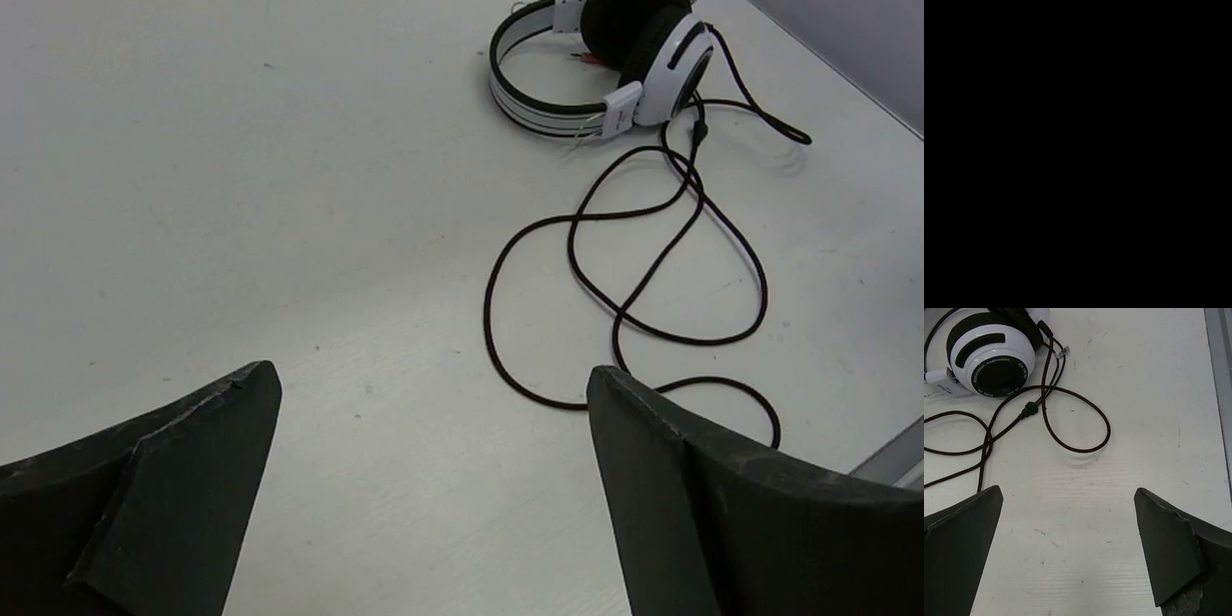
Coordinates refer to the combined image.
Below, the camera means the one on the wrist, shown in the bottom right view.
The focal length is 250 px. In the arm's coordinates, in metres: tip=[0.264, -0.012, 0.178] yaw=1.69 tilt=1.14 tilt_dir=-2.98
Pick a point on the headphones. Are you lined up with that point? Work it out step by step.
Headphones: pixel (994, 359)
Going straight down, the gripper lands at: (1082, 512)
Offset right in the image ≈ -0.092 m
Offset up in the image ≈ 0.156 m
Image right, in the arm's axes = (cos(yaw), sin(yaw)) = (cos(1.69), sin(1.69)) = (-0.119, 0.993)
Image up, in the arm's axes = (-sin(yaw), cos(yaw)) = (-0.993, -0.119)
Move = offset right × image right + offset up × image up = -0.092 × (-0.119, 0.993) + 0.156 × (-0.993, -0.119) = (-0.144, -0.110) m
Target = tip + move = (0.264, -0.012) + (-0.144, -0.110) = (0.120, -0.122) m
Length of the move = √((-0.144)² + (-0.110)²) = 0.181 m
Lined up (within 0.02 m)? 0.181 ≥ 0.02, so no
